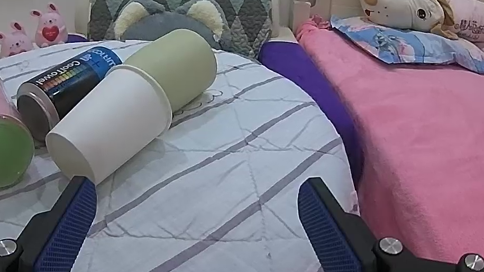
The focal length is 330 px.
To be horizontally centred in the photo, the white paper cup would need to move right.
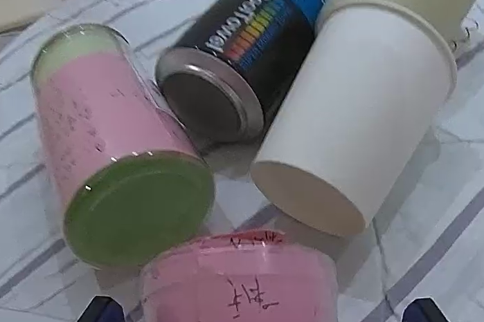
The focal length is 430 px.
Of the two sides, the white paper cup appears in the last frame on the right.
